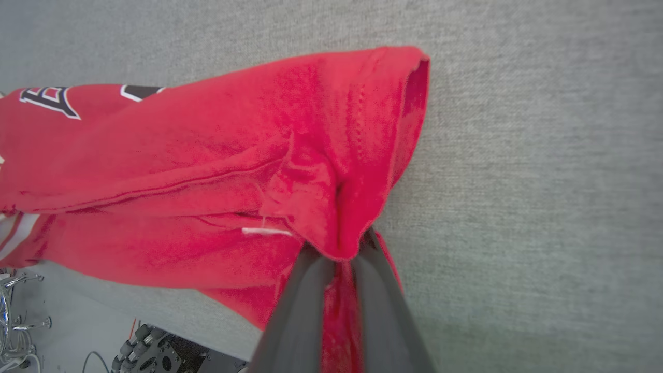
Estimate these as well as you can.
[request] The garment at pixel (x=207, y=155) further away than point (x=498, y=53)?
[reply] Yes
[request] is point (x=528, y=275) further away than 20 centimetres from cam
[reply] No
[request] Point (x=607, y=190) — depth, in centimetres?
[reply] 7.6
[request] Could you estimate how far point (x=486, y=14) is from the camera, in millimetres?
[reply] 88
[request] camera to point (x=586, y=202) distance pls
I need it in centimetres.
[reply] 7.9
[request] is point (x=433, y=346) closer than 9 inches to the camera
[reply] Yes
